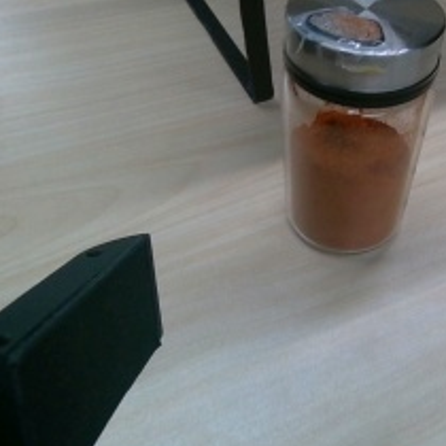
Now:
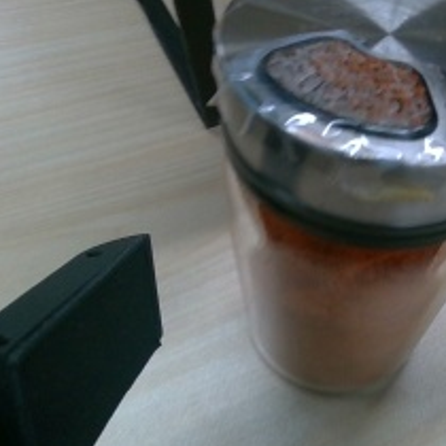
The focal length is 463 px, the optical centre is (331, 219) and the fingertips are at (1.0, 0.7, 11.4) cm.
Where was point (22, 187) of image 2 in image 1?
[131, 139]
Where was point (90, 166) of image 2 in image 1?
[175, 127]
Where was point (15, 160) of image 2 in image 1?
[124, 123]
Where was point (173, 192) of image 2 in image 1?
[233, 142]
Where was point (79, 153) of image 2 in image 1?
[167, 119]
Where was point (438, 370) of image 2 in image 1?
[418, 244]
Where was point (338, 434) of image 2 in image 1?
[345, 279]
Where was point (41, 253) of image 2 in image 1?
[149, 177]
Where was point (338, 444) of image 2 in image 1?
[345, 284]
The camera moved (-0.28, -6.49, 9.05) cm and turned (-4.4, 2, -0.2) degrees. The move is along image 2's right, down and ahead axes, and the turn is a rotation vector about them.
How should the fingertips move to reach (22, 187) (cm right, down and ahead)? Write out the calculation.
Same point in image 1: (131, 139)
Lens distortion: small
Corrected for the turn = (131, 139) rotated by (4.4, -2, 0.2) degrees = (108, 99)
Disparity in y = 99 - 187 = -88 px
Pixels from centre = 99 - 219 = -120 px
Depth = (focal length · move down - pixels from centre · move ahead) / disparity = (463 · (-6.49) - (-120) · 9.05) / (-88) = (-3004.87 - (-1086)) / (-88) = -1918.87 / (-88) = 21.8 cm
Right of the camera ≈ -14.8 cm
Down from the camera ≈ -1.5 cm
From the fingertips = (right, down, depth) - fingertips = (-14.8, -1.5, 21.8) - (1.0, 0.7, 11.4) = (-15.8, -2.2, 10.4) cm
Would the fingertips close on that exact spot? no
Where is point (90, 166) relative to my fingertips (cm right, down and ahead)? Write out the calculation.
Same point in image 1: (175, 127)
Lens distortion: small
Corrected for the turn = (175, 127) rotated by (4.4, -2, 0.2) degrees = (154, 87)
Disparity in y = 87 - 166 = -79 px
Pixels from centre = 87 - 219 = -132 px
Depth = (focal length · move down - pixels from centre · move ahead) / disparity = (463 · (-6.49) - (-132) · 9.05) / (-79) = (-3004.87 - (-1194.6)) / (-79) = -1810.27 / (-79) = 22.9 cm
Right of the camera = (x - centre x) · depth / focal length = (90 - 331) · 22.9 / 463 = -11.9 cm
Down from the camera = (y - centre y) · depth / focal length = (166 - 219) · 22.9 / 463 = -2.6 cm
From the fingertips = (right, down, depth) - fingertips = (-11.9, -2.6, 22.9) - (1.0, 0.7, 11.4) = (-12.9, -3.3, 11.5) cm
Would the fingertips close on that exact spot? no
